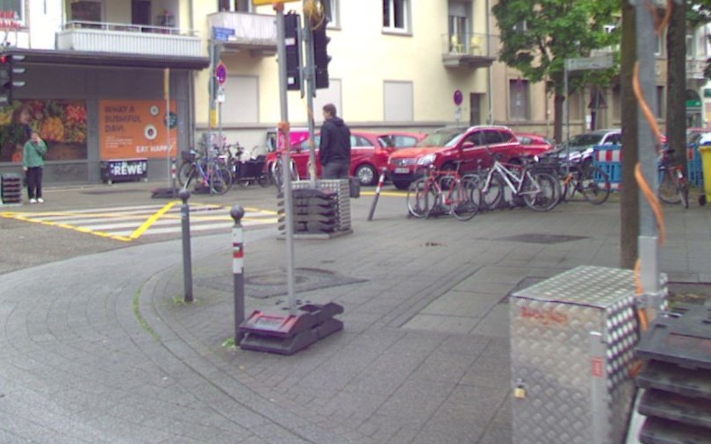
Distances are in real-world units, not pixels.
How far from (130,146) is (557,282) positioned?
19.9m

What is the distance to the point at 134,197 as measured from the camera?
21.4 metres

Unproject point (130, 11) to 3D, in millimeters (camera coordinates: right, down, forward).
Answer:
(-7288, -6594, 27355)

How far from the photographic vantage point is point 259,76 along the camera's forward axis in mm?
29647

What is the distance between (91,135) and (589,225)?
1643 centimetres

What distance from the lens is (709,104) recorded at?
53.2m

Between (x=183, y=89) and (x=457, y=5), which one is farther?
(x=457, y=5)

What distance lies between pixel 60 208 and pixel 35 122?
643cm

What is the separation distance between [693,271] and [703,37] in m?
48.0

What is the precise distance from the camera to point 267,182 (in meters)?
23.7

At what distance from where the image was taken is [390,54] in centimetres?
3412

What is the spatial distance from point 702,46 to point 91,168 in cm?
3995

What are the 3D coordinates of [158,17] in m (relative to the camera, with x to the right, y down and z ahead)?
(-6.52, -6.55, 28.05)

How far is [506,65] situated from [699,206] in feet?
62.1

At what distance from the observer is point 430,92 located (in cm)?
3592

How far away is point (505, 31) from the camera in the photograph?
32.7 meters

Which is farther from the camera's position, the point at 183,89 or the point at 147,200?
the point at 183,89

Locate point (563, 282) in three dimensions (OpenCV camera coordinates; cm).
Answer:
(190, 53, 843)

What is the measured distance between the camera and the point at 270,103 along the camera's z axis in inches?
1184

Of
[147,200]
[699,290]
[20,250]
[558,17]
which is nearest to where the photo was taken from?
[699,290]

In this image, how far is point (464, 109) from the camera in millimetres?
37532

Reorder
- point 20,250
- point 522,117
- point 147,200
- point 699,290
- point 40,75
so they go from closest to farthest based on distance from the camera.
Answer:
1. point 699,290
2. point 20,250
3. point 147,200
4. point 40,75
5. point 522,117

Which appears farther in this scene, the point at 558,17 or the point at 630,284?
the point at 558,17
